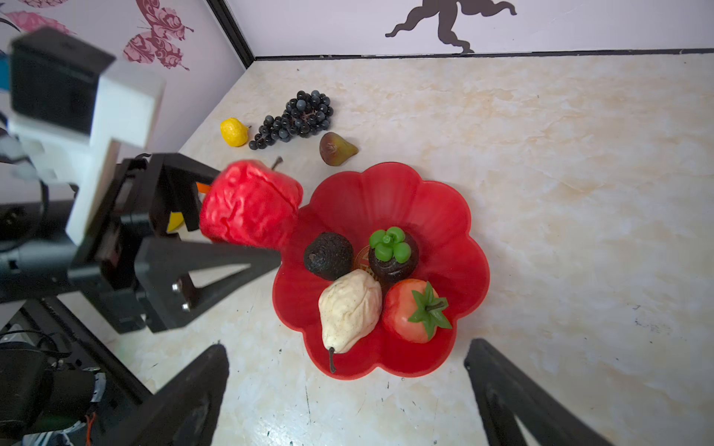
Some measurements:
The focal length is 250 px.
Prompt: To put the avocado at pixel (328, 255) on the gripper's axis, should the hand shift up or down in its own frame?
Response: down

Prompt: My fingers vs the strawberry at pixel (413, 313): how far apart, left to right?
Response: 6.2 centimetres to the right

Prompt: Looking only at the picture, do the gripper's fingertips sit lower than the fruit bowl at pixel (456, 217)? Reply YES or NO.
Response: YES

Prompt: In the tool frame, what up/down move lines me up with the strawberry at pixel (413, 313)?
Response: 10.1 centimetres down

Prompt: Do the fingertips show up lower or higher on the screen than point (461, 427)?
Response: higher

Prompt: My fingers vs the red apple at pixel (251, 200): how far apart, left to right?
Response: 6.7 centimetres to the left

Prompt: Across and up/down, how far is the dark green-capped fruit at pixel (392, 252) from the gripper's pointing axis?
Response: 4.9 centimetres to the right, 7.7 centimetres down

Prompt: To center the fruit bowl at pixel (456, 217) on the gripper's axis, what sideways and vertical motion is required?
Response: 12.9 centimetres to the right, 5.0 centimetres down

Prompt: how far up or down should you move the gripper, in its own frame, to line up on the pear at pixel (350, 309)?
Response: 11.0 centimetres down

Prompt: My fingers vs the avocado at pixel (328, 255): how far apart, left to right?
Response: 2.5 centimetres to the left

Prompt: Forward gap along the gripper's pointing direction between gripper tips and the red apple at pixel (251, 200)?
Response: 9.3 centimetres

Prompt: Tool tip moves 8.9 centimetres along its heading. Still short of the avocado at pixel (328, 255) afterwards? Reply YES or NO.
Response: YES

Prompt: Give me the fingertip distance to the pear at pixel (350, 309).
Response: 16.9 centimetres

